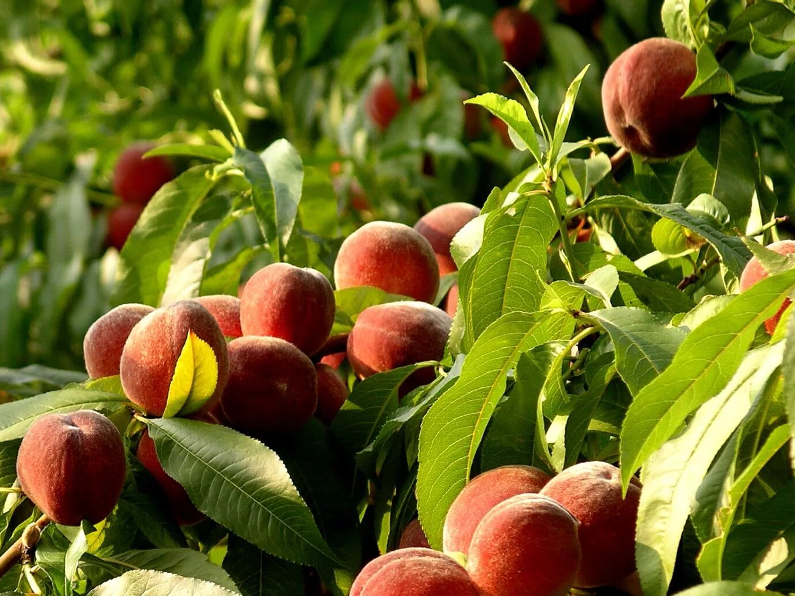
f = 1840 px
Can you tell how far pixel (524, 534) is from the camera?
92.0 cm
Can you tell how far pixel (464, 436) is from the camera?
101.2 cm
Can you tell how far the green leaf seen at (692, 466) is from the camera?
88.8 cm
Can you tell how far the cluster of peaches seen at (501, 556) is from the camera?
92.0 cm
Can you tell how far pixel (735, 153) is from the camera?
126.9 cm
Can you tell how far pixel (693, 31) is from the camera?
127.5 cm
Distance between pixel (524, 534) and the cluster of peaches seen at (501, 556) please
1.6 cm
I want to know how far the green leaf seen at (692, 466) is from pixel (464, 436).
16.3 cm
